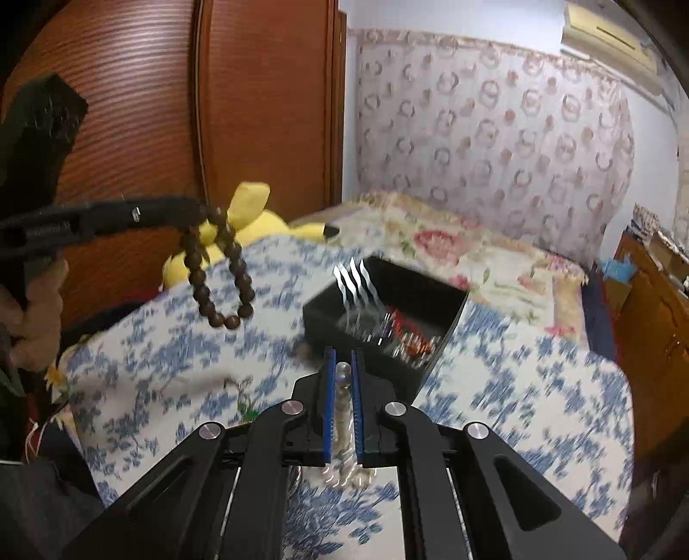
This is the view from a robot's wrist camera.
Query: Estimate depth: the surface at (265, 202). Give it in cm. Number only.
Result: 72.0
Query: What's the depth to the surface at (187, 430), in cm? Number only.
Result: 19.2
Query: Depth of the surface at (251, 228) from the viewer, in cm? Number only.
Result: 70.0
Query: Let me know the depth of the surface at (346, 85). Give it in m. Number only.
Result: 1.750
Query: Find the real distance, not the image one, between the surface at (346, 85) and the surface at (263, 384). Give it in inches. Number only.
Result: 93.2
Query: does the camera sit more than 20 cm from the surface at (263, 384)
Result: yes
